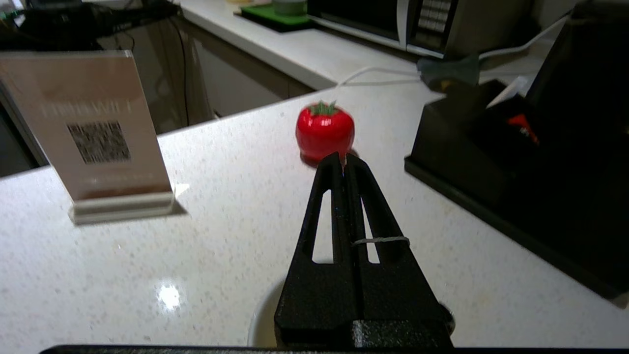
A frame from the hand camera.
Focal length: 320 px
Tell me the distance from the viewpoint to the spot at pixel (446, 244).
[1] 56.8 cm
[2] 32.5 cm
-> [2] 32.5 cm
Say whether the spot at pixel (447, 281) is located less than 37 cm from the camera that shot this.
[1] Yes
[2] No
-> [1] Yes
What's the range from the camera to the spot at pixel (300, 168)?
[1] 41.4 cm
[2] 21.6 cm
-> [1] 41.4 cm
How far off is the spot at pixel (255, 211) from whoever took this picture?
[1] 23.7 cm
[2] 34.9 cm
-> [2] 34.9 cm
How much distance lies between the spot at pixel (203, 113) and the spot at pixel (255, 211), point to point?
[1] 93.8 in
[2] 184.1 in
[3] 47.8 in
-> [3] 47.8 in
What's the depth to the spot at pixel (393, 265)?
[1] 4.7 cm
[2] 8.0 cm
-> [2] 8.0 cm
